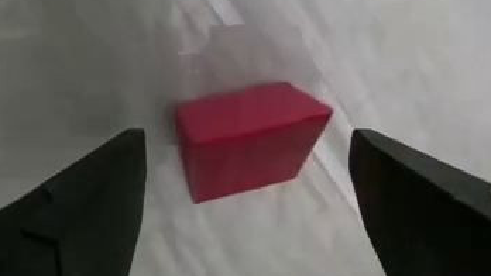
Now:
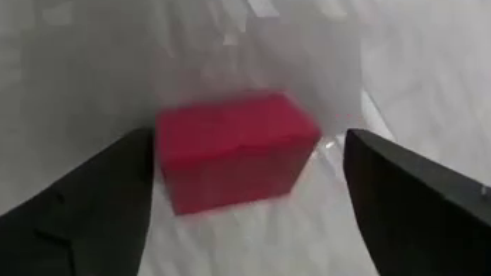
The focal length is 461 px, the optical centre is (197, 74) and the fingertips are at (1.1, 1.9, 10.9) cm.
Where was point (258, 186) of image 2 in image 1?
[271, 167]
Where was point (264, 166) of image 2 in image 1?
[278, 147]
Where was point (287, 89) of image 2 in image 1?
[291, 78]
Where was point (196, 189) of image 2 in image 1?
[216, 170]
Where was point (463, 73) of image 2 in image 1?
[442, 63]
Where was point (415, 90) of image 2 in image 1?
[401, 79]
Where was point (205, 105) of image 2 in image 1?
[217, 94]
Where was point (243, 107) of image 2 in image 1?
[252, 96]
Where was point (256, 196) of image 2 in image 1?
[267, 178]
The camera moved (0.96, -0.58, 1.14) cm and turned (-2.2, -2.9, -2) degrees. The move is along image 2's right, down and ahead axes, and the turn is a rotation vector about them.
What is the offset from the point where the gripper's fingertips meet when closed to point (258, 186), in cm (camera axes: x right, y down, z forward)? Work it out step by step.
Match in image 1: (271, 167)
Lens distortion: small
With the camera's turn undone = (271, 167) rotated by (2.2, 2.9, 2) degrees = (292, 152)
Shift in x = 292 - 258 = 34 px
Pixels from centre = 292 - 197 = 95 px
Depth = (focal length × move right - pixels from centre × move ahead) / shift = (461 × 0.96 - 95 × 1.14) / 34 = (442.56 - 108.3) / 34 = 334.26 / 34 = 9.8 cm
Right of the camera = (x - centre x) × depth / focal length = (258 - 197) × 9.8 / 461 = 1.3 cm
Down from the camera = (y - centre y) × depth / focal length = (186 - 74) × 9.8 / 461 = 2.4 cm
From the fingertips = (right, down, depth) - fingertips = (1.3, 2.4, 9.8) - (1.1, 1.9, 10.9) = (0.2, 0.5, -1.1) cm
Between the fingers? yes
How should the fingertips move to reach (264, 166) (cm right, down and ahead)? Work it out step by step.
Match in image 1: (278, 147)
Lens distortion: small
With the camera's turn undone = (278, 147) rotated by (2.2, 2.9, 2) degrees = (299, 133)
Shift in x = 299 - 264 = 35 px
Pixels from centre = 299 - 197 = 102 px
Depth = (focal length × move right - pixels from centre × move ahead) / shift = (461 × 0.96 - 102 × 1.14) / 35 = (442.56 - 116.28) / 35 = 326.28 / 35 = 9.3 cm
Right of the camera = (x - centre x) × depth / focal length = (264 - 197) × 9.3 / 461 = 1.4 cm
Down from the camera = (y - centre y) × depth / focal length = (166 - 74) × 9.3 / 461 = 1.9 cm
From the fingertips = (right, down, depth) - fingertips = (1.4, 1.9, 9.3) - (1.1, 1.9, 10.9) = (0.3, 0.0, -1.6) cm
Between the fingers? yes
